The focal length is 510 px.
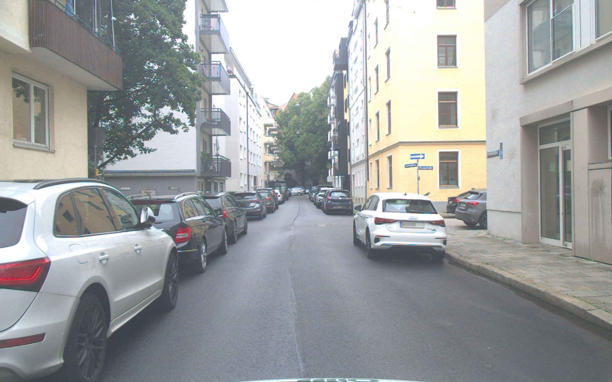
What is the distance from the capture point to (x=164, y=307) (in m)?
6.49

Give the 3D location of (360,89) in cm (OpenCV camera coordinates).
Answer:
(445, -835, 4571)

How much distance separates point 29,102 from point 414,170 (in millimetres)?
20717

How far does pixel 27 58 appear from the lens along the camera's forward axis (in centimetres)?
1134

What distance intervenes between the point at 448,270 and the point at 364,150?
34.9m

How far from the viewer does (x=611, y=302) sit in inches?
257

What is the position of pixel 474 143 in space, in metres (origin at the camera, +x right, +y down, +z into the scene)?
(9.46, -2.44, 29.73)

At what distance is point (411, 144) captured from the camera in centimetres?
2958

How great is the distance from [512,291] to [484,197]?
11070 mm

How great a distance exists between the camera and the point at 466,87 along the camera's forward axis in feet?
97.5

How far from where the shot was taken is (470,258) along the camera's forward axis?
427 inches

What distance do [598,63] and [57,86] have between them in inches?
478

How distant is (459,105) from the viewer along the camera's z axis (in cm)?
2972

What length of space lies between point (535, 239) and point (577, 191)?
107 inches

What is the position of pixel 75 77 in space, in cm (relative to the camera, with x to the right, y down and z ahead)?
(-614, -274, 1341)

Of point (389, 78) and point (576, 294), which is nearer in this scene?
point (576, 294)

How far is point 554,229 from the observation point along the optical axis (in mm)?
12873

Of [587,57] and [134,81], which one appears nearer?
[587,57]

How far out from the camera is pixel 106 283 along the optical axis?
14.2 ft

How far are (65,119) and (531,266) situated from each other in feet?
37.5

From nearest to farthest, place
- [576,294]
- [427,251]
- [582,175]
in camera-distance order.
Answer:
[576,294] → [582,175] → [427,251]

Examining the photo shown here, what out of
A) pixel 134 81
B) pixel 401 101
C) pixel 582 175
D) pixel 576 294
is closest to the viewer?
pixel 576 294

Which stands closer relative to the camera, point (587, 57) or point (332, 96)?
point (587, 57)
